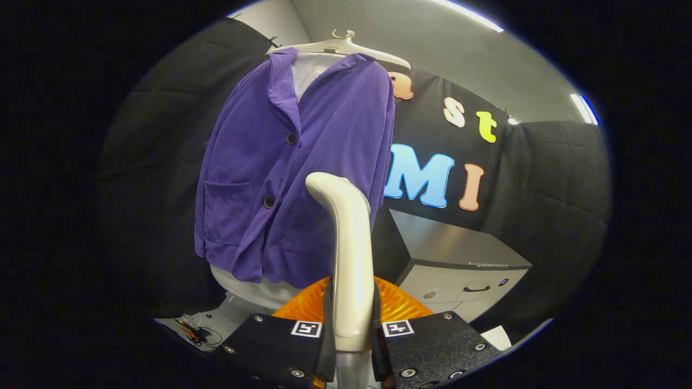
**camera to the surface at 411,286 distance pls
No need to be exact.**
~31 centimetres.

**From the camera's point of view, which is nearer: the dark handle seen at 468,289 or the garment steamer seen at 346,248?**
The garment steamer.

**Could you check if the white shirt seen at 308,73 is closer to the camera than 10 centimetres?**
No.

**For this image, determine the depth of the surface at 238,139. No need to be exact.**
~27 centimetres.

**For this image, is the camera closer to the surface at 404,75 or not, when compared with the surface at 220,233?**
No.

**Give the depth of the surface at 432,155 relative to the camera. No need to be exact.**
~82 centimetres.

**please estimate depth for the surface at 384,81
No need to be exact.**
~28 centimetres.

**Looking at this photo, what's the depth of the surface at 255,260? No need to be exact.**
~27 centimetres.

